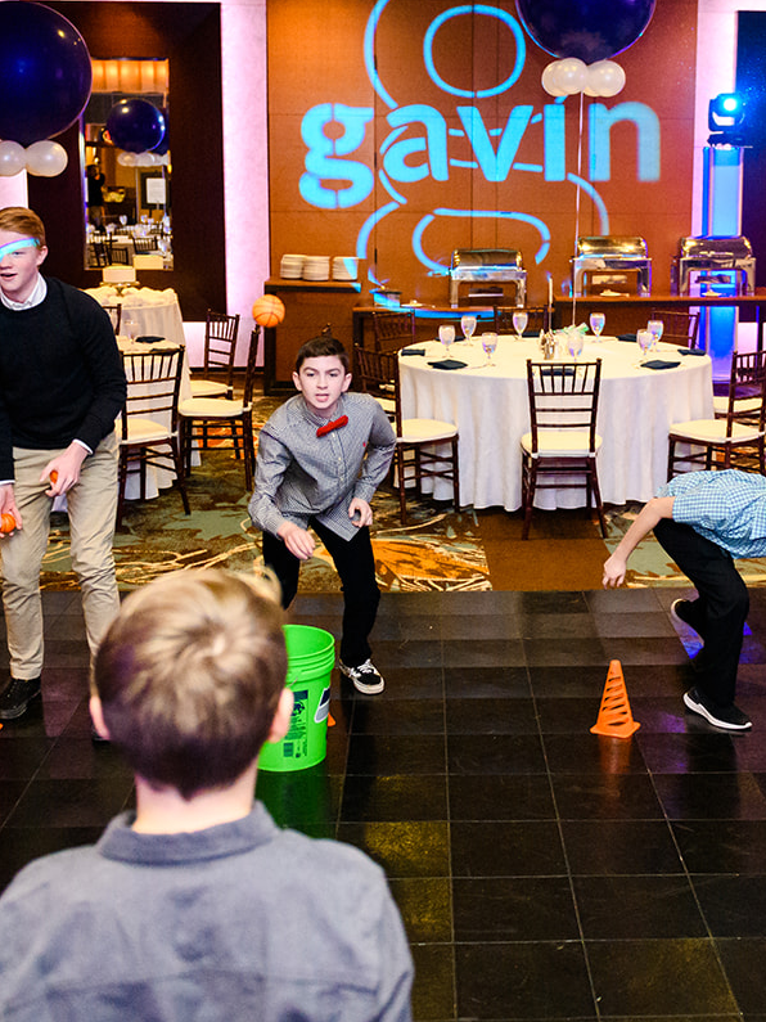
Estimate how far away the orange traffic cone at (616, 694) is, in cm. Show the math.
Edge pixels: (619, 661), (597, 735)
Real size ≈ 25.5 cm
Apparent size = √((619 − 597)² + (735 − 661)²) = 77 px
Focal length ≈ 1300 px
Depth = focal length × real size / apparent size = 1300 × 25.5 / 77 = 430.5 cm
